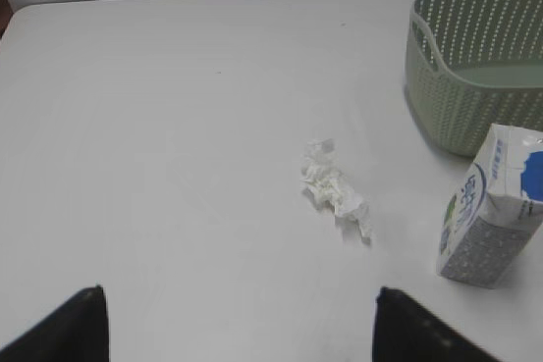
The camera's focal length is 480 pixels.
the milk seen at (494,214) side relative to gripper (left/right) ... Right
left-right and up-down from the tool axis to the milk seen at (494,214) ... Right: 6.3 inches, down: 1.8 inches
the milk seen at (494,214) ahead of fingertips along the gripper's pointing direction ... 7.0 inches
